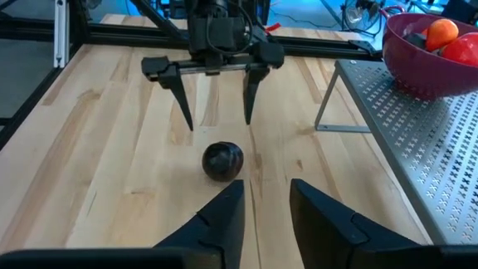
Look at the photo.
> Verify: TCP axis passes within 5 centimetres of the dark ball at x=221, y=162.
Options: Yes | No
No
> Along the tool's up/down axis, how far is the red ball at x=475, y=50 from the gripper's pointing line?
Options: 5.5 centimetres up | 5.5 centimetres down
5.5 centimetres up
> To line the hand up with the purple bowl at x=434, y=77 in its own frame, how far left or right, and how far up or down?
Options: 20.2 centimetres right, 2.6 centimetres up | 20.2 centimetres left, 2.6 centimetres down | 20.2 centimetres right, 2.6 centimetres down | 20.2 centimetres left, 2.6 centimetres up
20.2 centimetres right, 2.6 centimetres up
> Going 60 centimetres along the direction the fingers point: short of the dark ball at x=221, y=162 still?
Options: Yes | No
No
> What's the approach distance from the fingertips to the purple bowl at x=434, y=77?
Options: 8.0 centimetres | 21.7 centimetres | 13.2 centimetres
21.7 centimetres
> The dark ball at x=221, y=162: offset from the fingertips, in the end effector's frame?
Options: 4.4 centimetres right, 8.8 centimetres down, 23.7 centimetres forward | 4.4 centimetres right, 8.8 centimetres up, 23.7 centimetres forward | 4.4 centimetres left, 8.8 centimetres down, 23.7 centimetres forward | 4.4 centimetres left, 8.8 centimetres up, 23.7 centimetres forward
4.4 centimetres left, 8.8 centimetres down, 23.7 centimetres forward
